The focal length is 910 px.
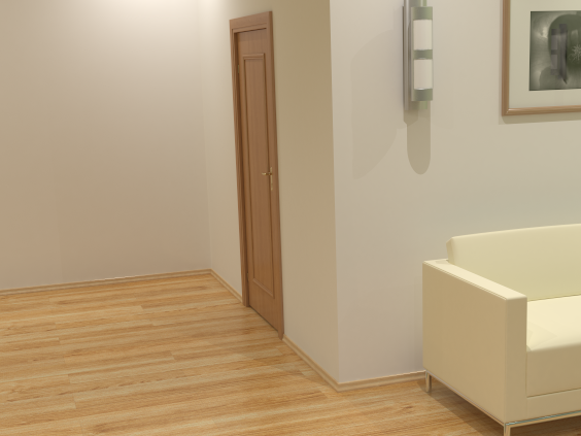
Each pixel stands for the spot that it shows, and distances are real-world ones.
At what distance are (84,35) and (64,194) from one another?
4.25 ft

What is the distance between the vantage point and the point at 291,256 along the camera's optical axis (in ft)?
18.8

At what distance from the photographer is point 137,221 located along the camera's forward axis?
782 cm

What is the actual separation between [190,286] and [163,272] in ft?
1.33

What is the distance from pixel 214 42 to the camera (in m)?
7.22

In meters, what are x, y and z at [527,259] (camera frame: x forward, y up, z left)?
(4.87, -0.22, -1.28)

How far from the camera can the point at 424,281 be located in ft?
16.0

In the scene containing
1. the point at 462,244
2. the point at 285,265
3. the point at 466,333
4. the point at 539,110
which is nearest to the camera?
the point at 466,333

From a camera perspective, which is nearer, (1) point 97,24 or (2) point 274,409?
(2) point 274,409

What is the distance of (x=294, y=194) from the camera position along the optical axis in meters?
5.58

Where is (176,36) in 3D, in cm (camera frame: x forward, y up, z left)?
(769, 150, 94)

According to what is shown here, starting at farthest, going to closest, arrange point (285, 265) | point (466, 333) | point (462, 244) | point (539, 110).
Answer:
1. point (285, 265)
2. point (539, 110)
3. point (462, 244)
4. point (466, 333)

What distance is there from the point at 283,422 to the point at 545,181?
6.76 ft

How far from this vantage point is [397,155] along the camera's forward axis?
16.3ft

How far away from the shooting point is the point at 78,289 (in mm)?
7686

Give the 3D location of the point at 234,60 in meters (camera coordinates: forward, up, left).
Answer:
(6.63, 1.13, 0.40)

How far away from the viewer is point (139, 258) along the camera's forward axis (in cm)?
787

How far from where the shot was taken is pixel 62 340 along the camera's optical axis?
6236mm

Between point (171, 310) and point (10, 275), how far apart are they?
61.7 inches

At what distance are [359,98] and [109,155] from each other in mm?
3380

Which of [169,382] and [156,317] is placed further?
[156,317]

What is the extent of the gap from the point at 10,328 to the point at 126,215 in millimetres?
1569

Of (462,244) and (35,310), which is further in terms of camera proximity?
(35,310)
